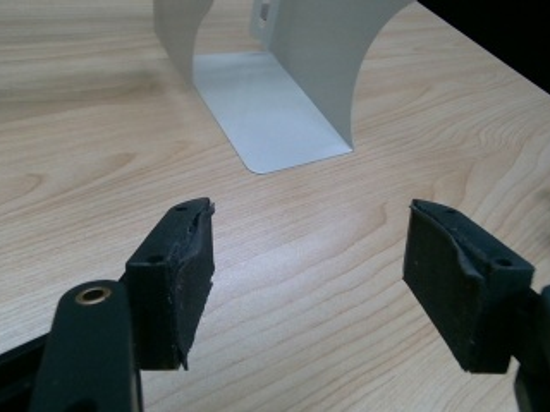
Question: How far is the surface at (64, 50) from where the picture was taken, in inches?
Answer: 10.7 in

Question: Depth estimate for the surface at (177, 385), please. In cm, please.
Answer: 15.3 cm

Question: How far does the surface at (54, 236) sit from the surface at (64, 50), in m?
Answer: 0.165 m

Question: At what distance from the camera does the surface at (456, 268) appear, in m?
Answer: 0.077 m

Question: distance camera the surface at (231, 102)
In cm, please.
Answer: 27.9 cm

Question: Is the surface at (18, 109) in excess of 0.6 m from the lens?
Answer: no

